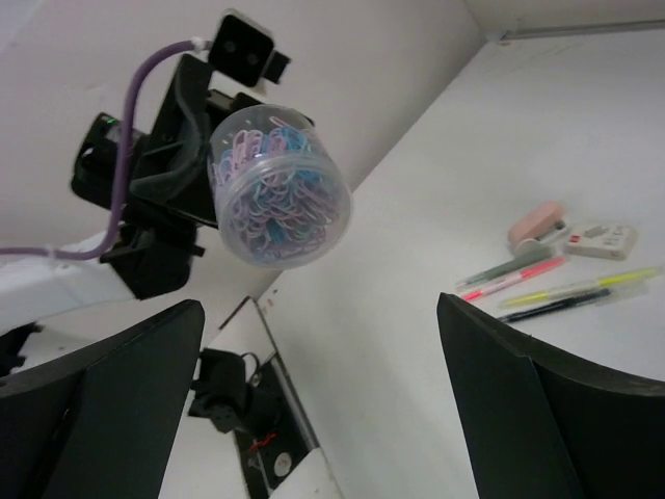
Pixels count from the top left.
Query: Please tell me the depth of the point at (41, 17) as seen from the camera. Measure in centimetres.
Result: Approx. 56 centimetres
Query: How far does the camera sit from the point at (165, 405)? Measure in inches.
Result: Approx. 5 inches
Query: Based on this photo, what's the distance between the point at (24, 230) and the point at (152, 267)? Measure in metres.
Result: Approx. 0.43 metres
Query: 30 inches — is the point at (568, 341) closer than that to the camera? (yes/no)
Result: Yes
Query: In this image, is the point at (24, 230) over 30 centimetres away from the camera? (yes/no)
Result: Yes
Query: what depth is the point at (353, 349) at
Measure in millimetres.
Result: Approx. 578 millimetres
